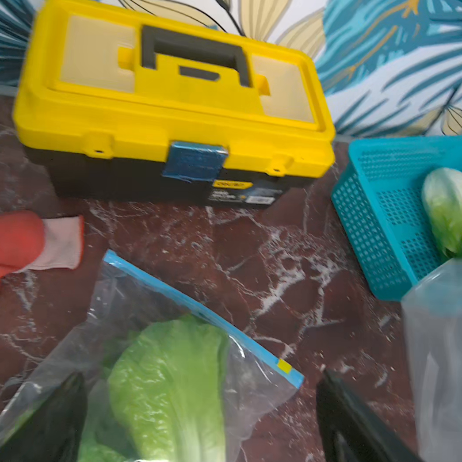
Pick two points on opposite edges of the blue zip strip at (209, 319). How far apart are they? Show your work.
True span ≈ 26.6 cm
Endpoints: (106, 252), (303, 381)
Span in pixels = √((303 - 106)² + (381 - 252)²) = 235 px
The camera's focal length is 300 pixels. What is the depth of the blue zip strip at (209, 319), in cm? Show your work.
Depth = focal length · true span / span in pixels = 300 · 26.6 / 235 = 34.0 cm
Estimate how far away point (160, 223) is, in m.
0.44
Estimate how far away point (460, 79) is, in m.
0.58
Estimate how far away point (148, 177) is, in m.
0.37
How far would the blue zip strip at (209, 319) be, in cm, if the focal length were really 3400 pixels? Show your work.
Depth = focal length · true span / span in pixels = 3400 · 26.6 / 235 = 384.9 cm
